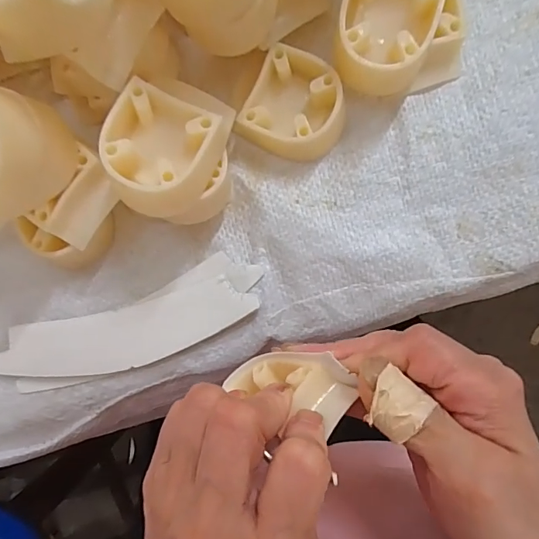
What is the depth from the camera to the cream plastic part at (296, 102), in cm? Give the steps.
Edge pixels: (320, 58), (274, 155)
True size parallel to the image plane ≈ 5.7 cm
Size in the image = √((320 − 274)² + (155 − 58)²) = 107 px
Focal length ≈ 440 px
Distance = focal length × true size / size in the image = 440 × 5.7 / 107 = 23.4 cm
